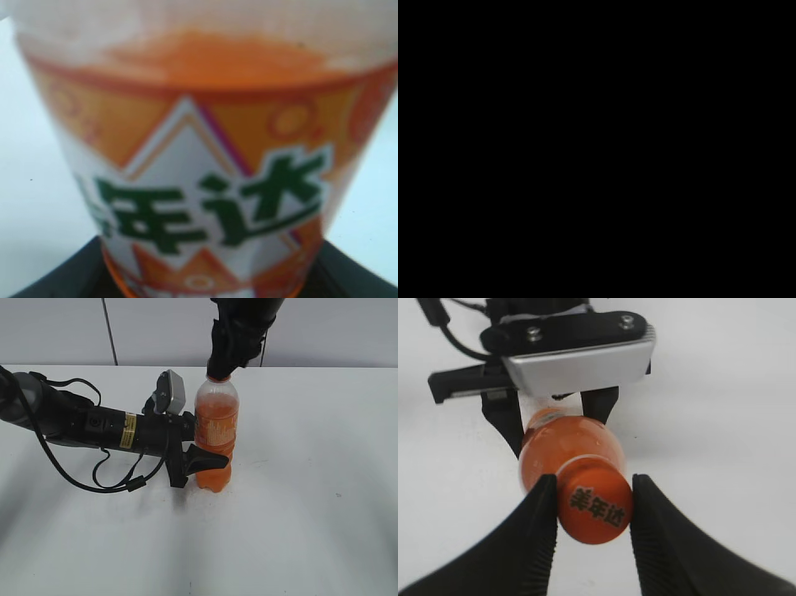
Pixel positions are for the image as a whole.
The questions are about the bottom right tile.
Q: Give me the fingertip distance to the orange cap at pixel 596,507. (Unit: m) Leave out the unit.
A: 0.013
